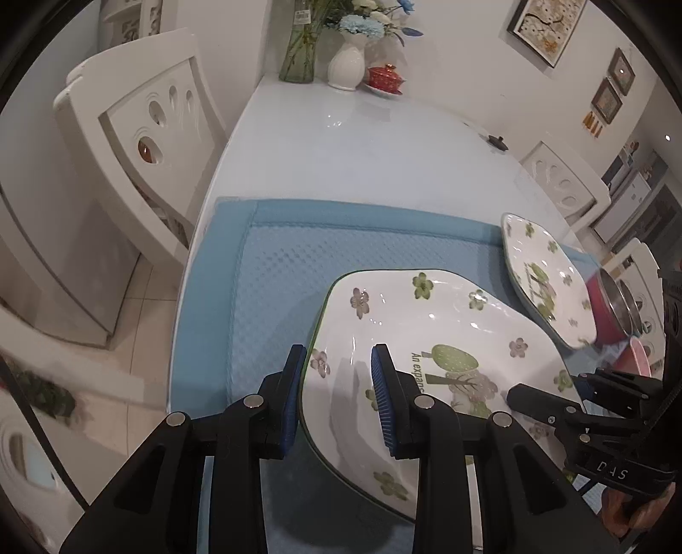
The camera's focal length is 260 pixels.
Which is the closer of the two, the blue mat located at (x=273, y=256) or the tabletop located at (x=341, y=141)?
The blue mat.
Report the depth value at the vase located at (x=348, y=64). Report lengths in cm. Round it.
50 cm.
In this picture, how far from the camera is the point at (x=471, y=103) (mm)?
658 mm.
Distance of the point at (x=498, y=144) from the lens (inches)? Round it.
25 in.
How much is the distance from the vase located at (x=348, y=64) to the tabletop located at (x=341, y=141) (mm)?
354 mm.
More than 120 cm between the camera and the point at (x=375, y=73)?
Nope.
